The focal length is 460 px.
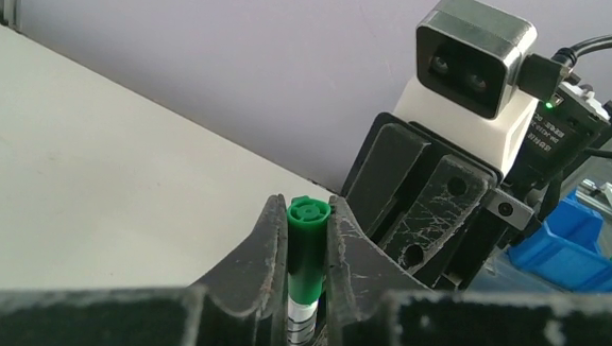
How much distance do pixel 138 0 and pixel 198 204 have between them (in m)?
0.37

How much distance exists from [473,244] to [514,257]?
0.81 metres

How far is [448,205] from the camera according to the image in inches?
7.26

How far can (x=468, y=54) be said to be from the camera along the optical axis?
176 millimetres

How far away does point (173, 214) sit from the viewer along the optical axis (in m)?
0.67

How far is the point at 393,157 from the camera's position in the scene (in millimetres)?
198

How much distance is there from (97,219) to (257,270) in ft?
1.93

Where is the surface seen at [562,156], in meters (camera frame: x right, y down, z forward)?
(0.136, -0.009, 0.239)

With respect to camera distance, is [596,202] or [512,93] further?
[596,202]

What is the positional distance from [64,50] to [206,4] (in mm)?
317

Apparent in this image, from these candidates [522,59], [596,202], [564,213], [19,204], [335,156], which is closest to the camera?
[522,59]

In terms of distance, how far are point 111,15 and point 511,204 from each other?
800 mm

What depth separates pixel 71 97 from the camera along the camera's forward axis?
0.74 metres

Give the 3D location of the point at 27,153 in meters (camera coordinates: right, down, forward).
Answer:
(-0.384, -0.028, 0.632)

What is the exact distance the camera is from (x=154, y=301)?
0.113 feet

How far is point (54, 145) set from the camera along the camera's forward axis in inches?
26.03

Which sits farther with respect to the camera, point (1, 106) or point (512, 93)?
point (1, 106)

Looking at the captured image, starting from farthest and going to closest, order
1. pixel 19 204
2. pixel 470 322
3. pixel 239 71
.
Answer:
pixel 239 71, pixel 19 204, pixel 470 322

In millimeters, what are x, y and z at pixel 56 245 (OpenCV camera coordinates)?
(-302, 88, 561)

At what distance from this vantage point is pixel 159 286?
1.907ft

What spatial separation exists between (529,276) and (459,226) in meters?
0.86

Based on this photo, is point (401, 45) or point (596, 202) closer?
point (401, 45)

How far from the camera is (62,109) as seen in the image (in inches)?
28.05
